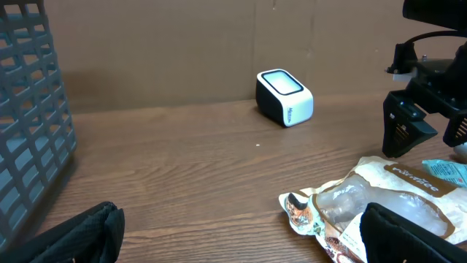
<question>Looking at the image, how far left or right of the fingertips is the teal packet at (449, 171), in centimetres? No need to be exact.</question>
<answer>With respect to the gripper tips, the lateral displacement of the teal packet at (449, 171) is 30 cm to the right.</answer>
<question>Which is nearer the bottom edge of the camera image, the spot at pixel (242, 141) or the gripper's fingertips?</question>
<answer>The gripper's fingertips are closer to the bottom edge than the spot at pixel (242, 141).</answer>
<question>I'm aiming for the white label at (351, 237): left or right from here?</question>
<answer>The white label at (351, 237) lies to the gripper's right.</answer>
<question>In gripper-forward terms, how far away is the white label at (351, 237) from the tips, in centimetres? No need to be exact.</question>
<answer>In the pointing direction, the distance still to close between the jaws and the white label at (351, 237) is 10 cm.</answer>
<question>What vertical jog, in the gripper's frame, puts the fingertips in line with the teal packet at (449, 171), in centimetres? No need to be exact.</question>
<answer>The up/down offset of the teal packet at (449, 171) from the tool axis, in the gripper's own frame, is 12 cm down.</answer>
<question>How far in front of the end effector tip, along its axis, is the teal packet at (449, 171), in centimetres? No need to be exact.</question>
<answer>The teal packet at (449, 171) lies ahead of the gripper tips, along the gripper axis, by 20 cm.</answer>
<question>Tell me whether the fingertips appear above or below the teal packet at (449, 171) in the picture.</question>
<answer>In the picture, the fingertips are below the teal packet at (449, 171).</answer>
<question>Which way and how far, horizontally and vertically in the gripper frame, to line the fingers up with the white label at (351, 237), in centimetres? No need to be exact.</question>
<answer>Aligning the claw with the white label at (351, 237) in the gripper's frame takes 12 cm to the right and 13 cm down.</answer>
